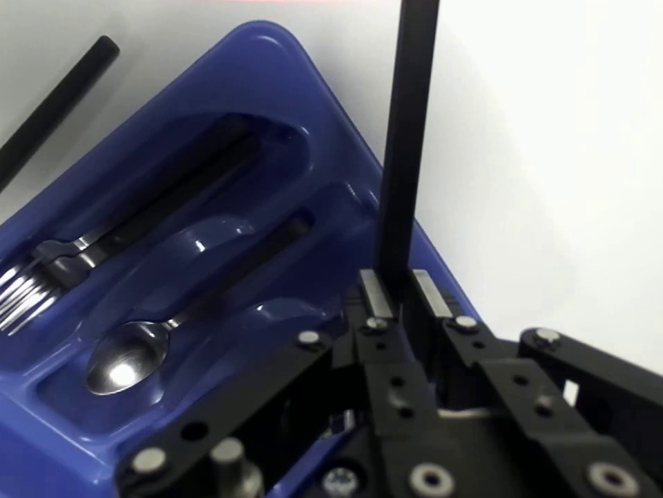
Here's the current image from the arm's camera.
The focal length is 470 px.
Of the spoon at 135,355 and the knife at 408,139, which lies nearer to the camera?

the knife

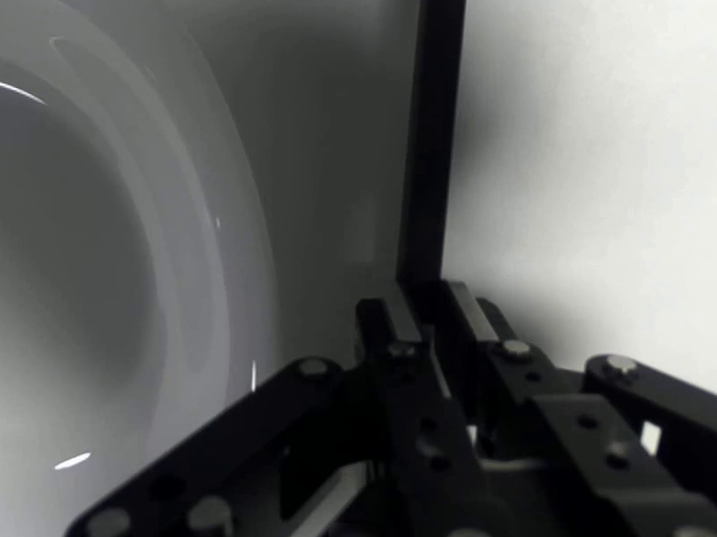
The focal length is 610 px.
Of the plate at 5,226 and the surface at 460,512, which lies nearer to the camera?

the surface at 460,512

